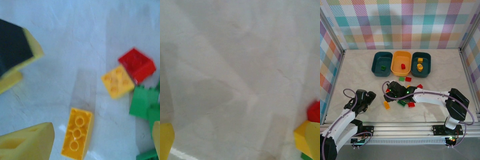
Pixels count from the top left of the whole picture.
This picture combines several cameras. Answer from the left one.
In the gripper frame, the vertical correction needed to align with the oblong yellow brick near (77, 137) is 79 millimeters down.
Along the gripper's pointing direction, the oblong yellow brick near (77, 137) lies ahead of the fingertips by 58 millimeters.
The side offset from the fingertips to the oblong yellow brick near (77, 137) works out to 33 millimeters to the left.
